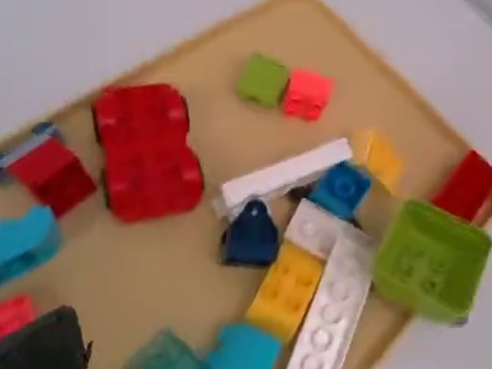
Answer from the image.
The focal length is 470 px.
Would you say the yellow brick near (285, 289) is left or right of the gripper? left
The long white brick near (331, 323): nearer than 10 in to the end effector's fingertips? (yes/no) Yes
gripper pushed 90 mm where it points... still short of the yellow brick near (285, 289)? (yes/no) Yes
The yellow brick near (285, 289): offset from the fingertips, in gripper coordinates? Left 0.6 in; down 5.1 in; forward 6.3 in
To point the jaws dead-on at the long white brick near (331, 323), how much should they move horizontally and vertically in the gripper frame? Right 0.5 in; down 5.9 in
